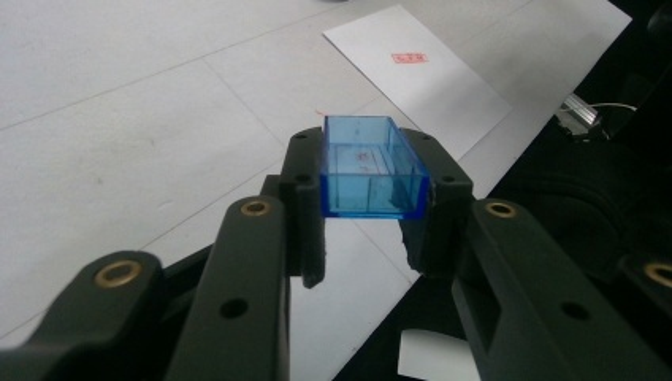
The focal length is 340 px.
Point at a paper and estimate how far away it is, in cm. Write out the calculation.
Pixel: (454, 107)
Endpoints: (362, 19), (483, 135)
Span in pixels = √((483 - 362)² + (135 - 19)²) = 168 px
Actual span ≈ 14.5 cm
Depth = focal length · actual span / span in pixels = 340 · 14.5 / 168 = 29.3 cm
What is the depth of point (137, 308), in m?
0.053
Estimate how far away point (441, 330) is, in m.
0.215
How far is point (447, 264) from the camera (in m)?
0.094
